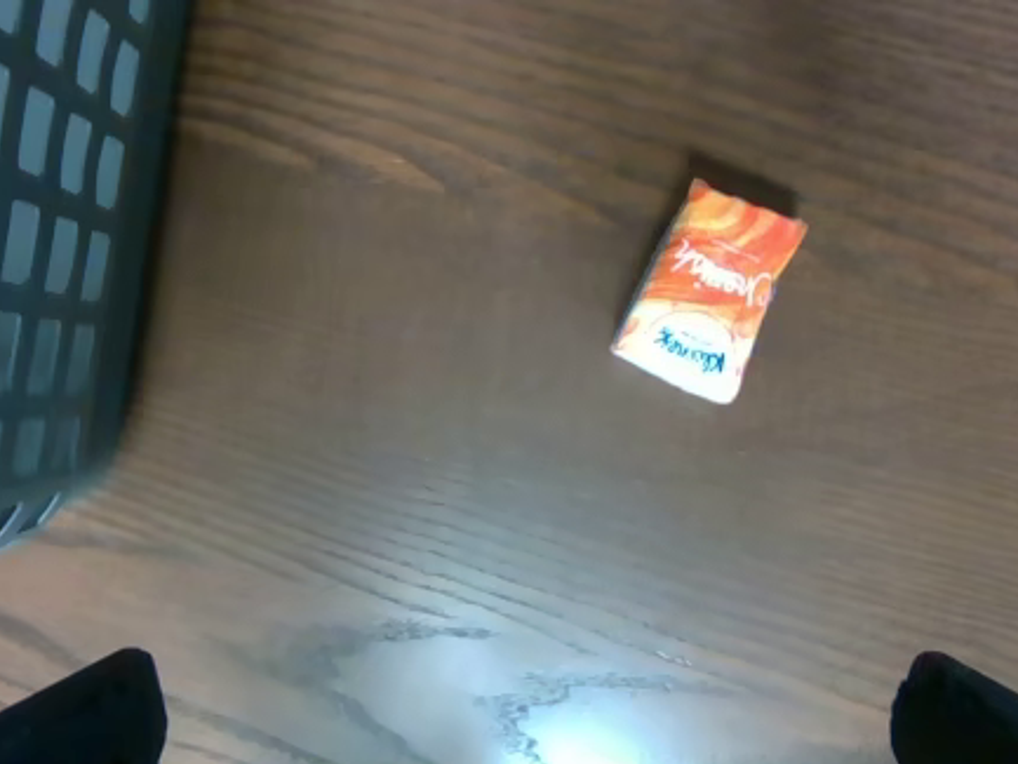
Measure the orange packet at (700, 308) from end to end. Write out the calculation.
Actual size: about 7.2 cm
Opposite edges: (670, 381), (745, 203)
Size in pixels = sqrt((745 - 670)^2 + (381 - 203)^2) = 193 px
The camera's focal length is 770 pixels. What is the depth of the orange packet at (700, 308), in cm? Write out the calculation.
Distance from the camera = focal length * actual size / size in pixels = 770 * 7.2 / 193 = 28.7 cm
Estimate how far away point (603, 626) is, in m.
0.327
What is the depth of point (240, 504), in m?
0.341
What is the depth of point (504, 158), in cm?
32.6
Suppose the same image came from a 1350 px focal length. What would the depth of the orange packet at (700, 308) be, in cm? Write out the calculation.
Distance from the camera = focal length * actual size / size in pixels = 1350 * 7.2 / 193 = 50.4 cm
